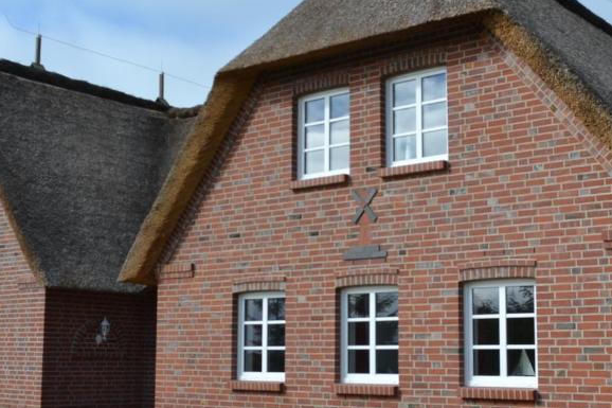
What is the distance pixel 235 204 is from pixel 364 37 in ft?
11.2

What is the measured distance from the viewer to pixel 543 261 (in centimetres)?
1126

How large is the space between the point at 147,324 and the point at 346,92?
880 centimetres

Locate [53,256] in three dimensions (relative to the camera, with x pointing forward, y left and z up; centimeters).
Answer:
(1843, 481, -101)

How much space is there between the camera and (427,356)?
1210 centimetres

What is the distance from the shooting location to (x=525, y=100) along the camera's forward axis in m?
11.8

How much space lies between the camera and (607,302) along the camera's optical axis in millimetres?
10719

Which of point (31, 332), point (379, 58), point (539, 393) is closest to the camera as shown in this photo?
point (539, 393)

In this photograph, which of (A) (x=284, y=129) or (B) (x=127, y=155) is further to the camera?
(B) (x=127, y=155)

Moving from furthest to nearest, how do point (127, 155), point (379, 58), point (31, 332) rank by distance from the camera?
point (127, 155) > point (31, 332) > point (379, 58)

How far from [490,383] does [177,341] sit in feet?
18.0

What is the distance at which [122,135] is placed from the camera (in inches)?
903

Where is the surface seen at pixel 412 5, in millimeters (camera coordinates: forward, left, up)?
(12679, -1393, 2590)

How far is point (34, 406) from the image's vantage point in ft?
60.1

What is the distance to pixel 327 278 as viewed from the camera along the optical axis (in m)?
13.3

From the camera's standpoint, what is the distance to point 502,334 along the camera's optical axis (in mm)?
11585

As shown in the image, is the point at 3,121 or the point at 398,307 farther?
the point at 3,121

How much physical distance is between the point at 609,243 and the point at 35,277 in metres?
11.4

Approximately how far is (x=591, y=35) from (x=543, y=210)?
4.84 m

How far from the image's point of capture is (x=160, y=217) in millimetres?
15181

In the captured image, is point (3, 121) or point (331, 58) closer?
point (331, 58)

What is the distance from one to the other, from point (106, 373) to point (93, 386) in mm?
395

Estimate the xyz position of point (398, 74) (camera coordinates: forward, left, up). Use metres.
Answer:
(13.16, -1.26, 1.76)
